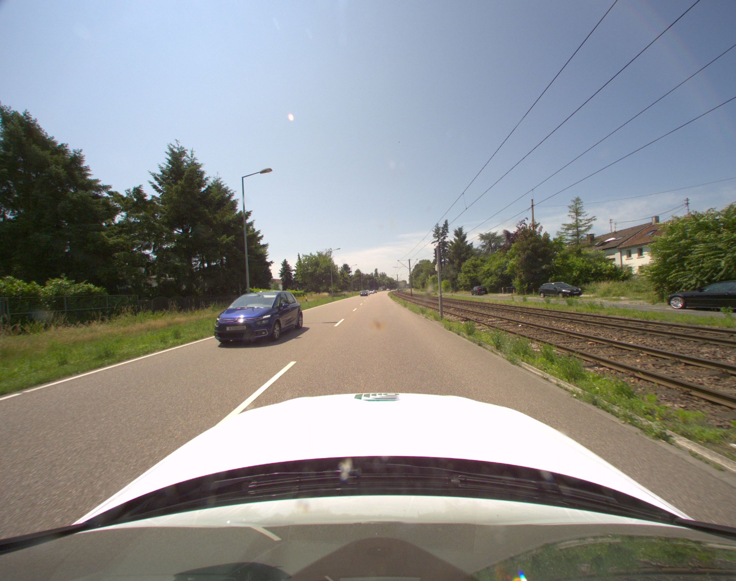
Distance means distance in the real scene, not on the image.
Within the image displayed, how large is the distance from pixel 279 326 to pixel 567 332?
29.8 ft

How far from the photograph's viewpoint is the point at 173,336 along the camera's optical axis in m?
10.1

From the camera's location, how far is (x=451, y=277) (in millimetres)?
63401

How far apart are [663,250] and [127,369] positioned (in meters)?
24.5

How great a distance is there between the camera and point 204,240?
23329 mm

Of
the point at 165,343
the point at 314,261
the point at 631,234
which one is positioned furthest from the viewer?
the point at 314,261

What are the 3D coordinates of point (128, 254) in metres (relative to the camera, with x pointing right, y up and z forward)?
(-17.95, 2.49, 20.19)

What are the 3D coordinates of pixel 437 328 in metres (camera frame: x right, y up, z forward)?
(2.44, -1.49, 10.46)

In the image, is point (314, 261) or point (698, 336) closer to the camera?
point (698, 336)

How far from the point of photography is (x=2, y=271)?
19.7 meters

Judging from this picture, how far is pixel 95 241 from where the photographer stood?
19291 mm

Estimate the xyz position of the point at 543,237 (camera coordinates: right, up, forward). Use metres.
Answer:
(19.75, 5.89, 31.92)

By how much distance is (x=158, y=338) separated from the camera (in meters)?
9.84

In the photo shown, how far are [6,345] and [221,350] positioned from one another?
6029mm

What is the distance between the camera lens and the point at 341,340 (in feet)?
27.9

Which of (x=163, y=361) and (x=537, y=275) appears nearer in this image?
(x=163, y=361)

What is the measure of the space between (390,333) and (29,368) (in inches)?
348

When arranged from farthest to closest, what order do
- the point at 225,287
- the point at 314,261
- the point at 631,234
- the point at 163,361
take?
the point at 314,261 > the point at 631,234 > the point at 225,287 > the point at 163,361

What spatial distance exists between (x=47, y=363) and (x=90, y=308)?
14.1m

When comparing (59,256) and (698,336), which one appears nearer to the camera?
(698,336)

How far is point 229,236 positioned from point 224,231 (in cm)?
71

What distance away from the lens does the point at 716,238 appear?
13.9 metres

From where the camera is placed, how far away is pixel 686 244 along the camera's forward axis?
15.1 metres
